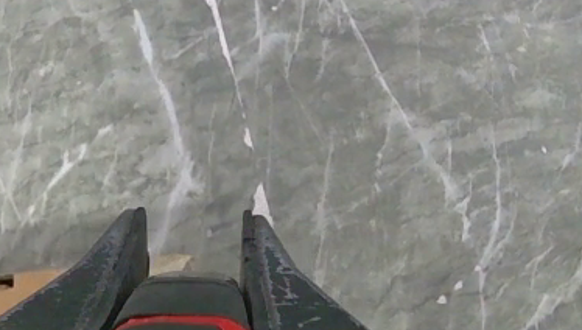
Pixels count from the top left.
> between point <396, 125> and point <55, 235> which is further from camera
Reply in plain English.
I think point <396, 125>.
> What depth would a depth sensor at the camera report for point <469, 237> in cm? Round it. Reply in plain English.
Roughly 33 cm from the viewpoint.
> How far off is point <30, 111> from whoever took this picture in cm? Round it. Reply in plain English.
Roughly 31 cm from the viewpoint.
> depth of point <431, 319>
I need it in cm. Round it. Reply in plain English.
Maybe 31 cm.
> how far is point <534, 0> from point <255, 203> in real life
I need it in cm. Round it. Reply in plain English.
It's about 20 cm.
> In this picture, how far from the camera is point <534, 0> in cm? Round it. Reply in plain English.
Depth: 38 cm.
